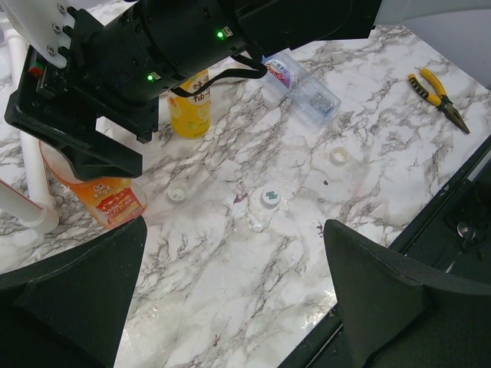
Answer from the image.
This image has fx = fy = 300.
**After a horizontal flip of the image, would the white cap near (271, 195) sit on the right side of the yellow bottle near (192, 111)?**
No

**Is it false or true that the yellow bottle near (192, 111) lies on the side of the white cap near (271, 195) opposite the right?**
True

